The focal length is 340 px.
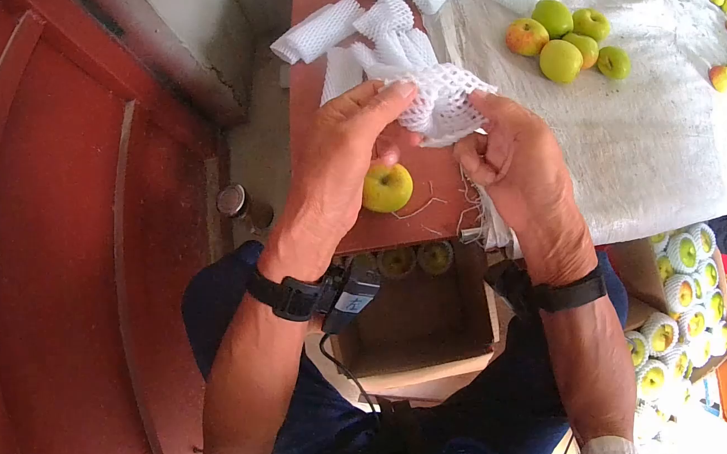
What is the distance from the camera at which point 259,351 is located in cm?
25.6

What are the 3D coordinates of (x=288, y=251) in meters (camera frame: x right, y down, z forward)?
(-0.053, 0.017, 0.239)

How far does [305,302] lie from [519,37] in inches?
17.54

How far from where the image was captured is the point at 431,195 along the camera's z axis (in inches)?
16.12

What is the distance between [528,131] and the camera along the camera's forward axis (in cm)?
22.5

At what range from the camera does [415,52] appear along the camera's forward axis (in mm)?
418

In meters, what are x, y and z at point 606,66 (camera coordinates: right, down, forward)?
(0.359, -0.260, 0.384)

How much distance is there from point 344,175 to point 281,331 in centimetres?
13.2

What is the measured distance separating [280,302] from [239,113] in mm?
746

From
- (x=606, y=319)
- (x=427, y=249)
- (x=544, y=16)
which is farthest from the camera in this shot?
(x=427, y=249)

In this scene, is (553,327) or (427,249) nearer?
(553,327)

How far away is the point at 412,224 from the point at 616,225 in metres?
0.276

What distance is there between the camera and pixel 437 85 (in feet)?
0.807

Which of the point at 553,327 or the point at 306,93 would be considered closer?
the point at 553,327

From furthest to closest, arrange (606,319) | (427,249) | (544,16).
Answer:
(427,249), (544,16), (606,319)

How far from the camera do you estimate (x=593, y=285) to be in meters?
0.238

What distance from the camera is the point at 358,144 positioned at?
8.97 inches

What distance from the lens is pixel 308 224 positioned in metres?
0.236

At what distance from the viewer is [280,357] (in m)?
0.264

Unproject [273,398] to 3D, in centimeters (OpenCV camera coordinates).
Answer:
(-8.3, 14.7, 26.5)

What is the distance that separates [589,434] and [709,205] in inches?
17.58

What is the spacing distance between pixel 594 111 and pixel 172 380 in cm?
79.4
